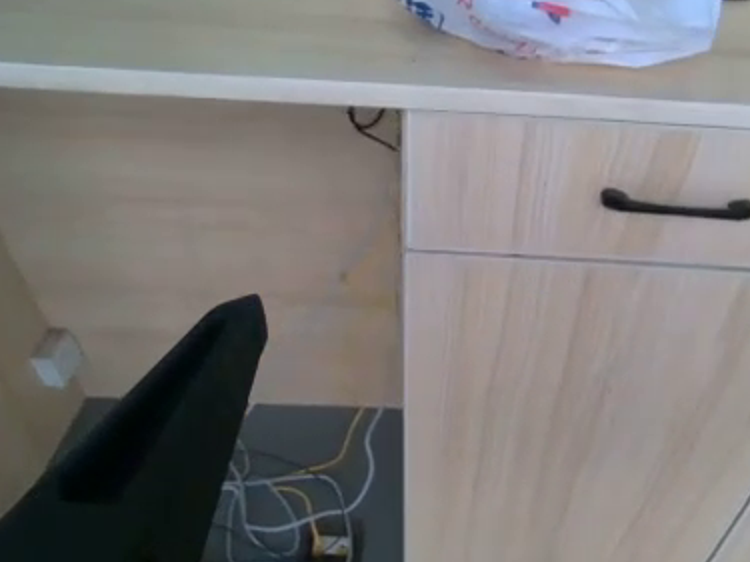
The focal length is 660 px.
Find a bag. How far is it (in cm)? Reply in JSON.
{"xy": [629, 19], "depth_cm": 46.9}
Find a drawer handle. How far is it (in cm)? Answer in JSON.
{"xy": [741, 211], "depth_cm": 53.6}
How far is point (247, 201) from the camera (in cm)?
106.4
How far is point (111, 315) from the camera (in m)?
1.227
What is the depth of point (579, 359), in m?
0.668
